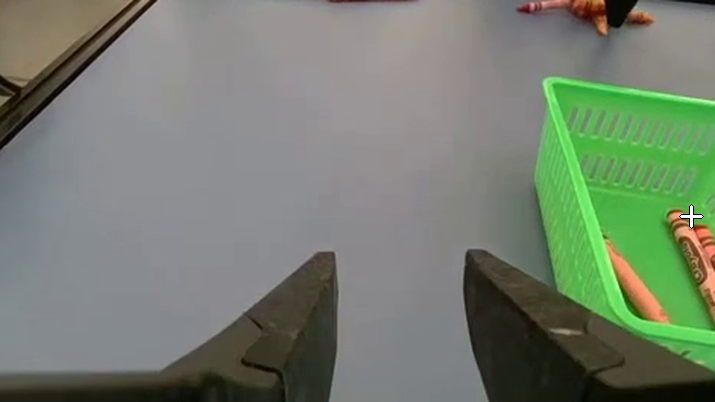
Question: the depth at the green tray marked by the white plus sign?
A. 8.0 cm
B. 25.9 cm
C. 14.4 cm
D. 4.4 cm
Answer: B

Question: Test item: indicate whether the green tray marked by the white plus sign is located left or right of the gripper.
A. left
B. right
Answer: B

